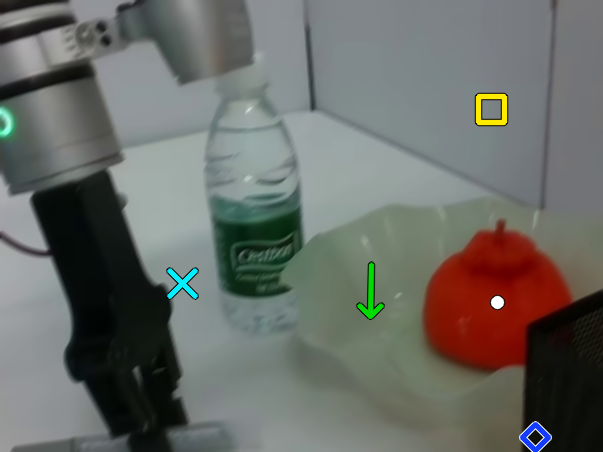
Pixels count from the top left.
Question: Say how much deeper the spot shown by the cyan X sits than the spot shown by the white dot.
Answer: roughly 5.9 inches

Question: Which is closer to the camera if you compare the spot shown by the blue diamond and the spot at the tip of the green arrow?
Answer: the spot shown by the blue diamond

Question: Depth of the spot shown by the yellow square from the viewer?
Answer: roughly 27.5 inches

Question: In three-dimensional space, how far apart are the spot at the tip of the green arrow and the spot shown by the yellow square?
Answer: roughly 10.1 inches

